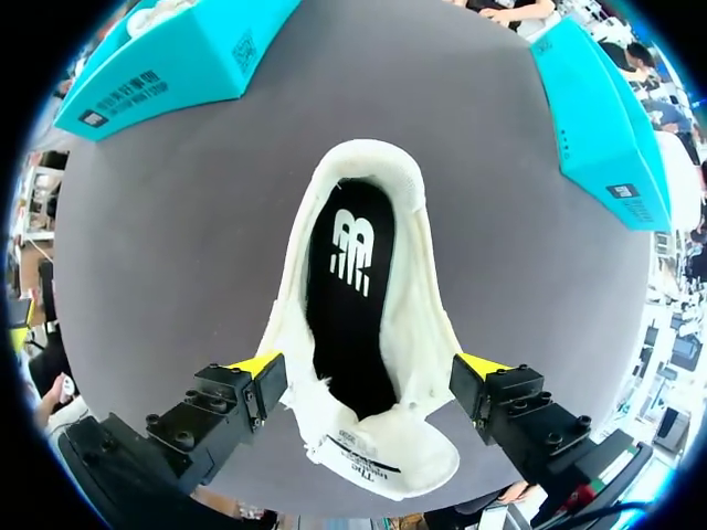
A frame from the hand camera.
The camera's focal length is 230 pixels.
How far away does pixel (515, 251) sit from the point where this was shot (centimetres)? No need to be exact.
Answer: approximately 22 cm
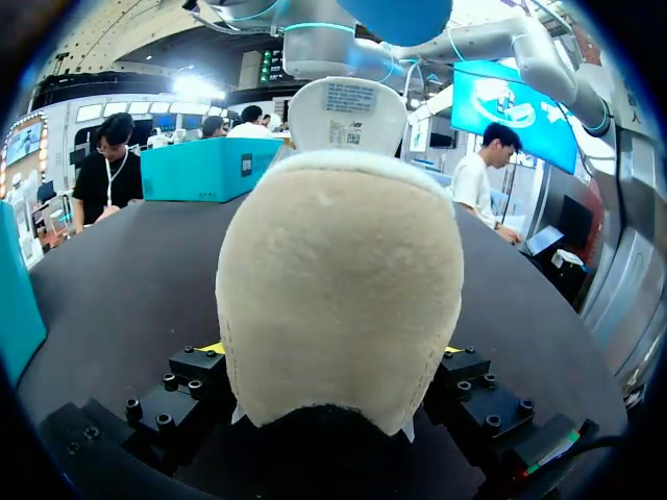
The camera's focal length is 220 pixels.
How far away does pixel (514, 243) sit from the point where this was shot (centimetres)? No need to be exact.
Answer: approximately 92 cm
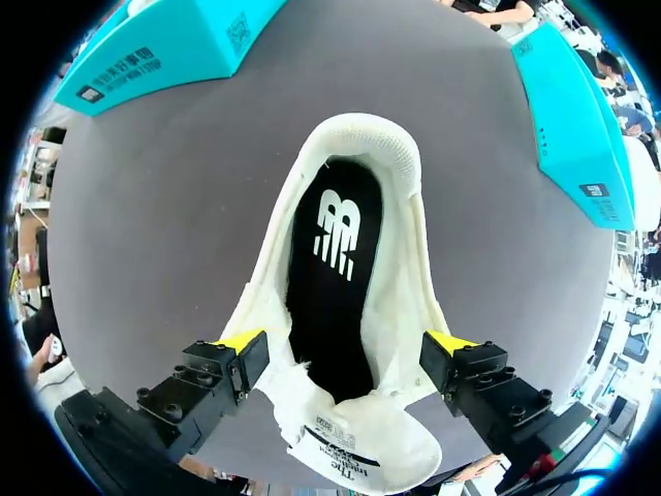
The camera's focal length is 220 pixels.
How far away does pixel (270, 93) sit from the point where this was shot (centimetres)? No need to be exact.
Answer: approximately 16 cm
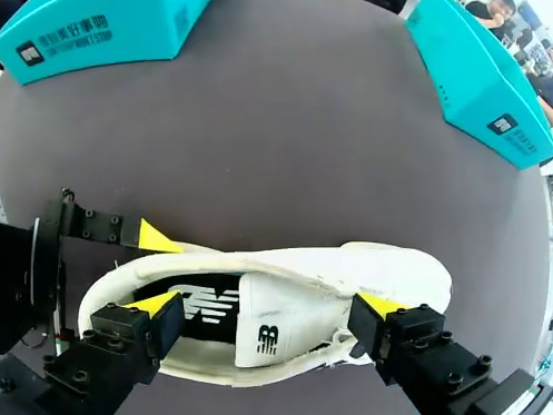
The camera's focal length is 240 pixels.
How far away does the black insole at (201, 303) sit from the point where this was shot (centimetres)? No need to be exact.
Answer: approximately 15 cm
